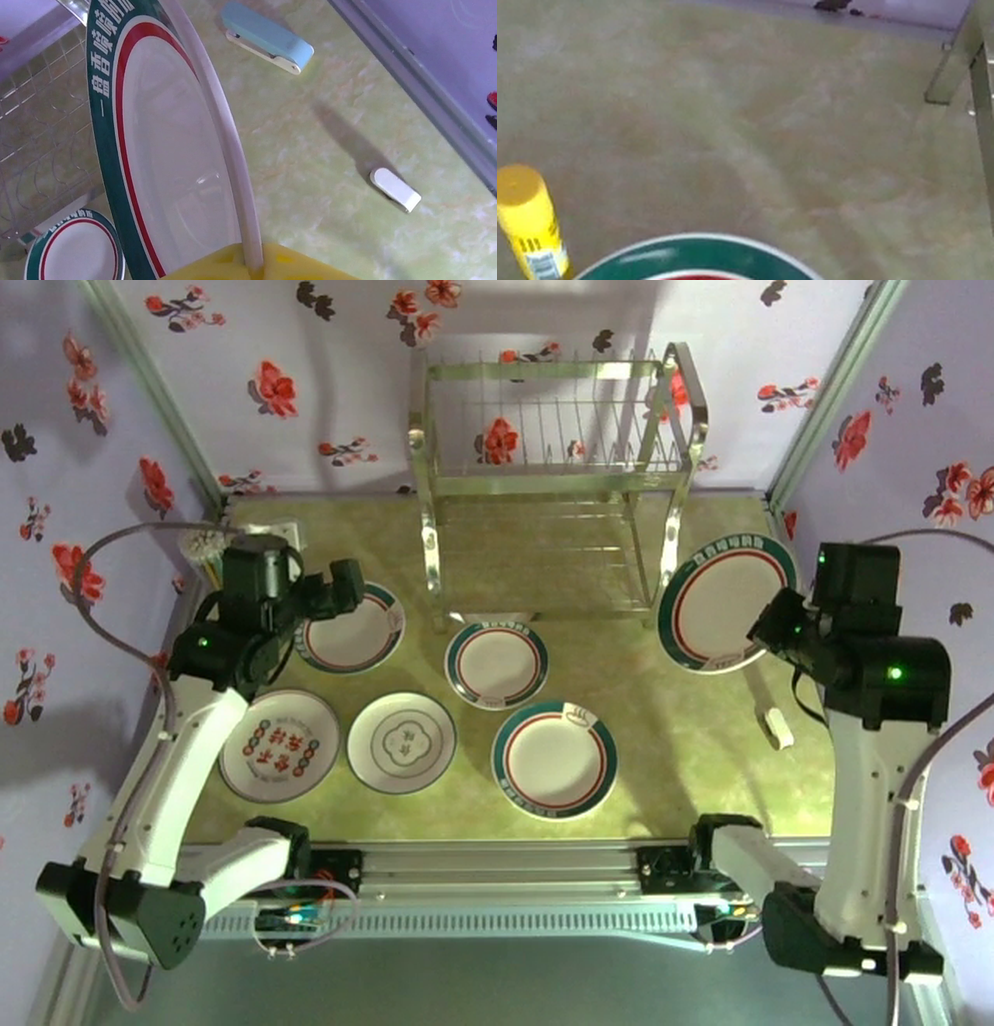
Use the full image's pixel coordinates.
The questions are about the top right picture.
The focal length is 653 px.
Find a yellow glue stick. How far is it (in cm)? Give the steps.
Position in the image: (529, 227)
Endpoints: (508, 239), (557, 219)
Span in the image = √((557 - 508)² + (239 - 219)²) = 53 px
True span ≈ 2.5 cm
Distance from the camera = focal length · true span / span in the image = 653 · 2.5 / 53 = 30.8 cm
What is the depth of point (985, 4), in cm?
43.0
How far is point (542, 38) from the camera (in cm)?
48.9
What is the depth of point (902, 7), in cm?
57.3
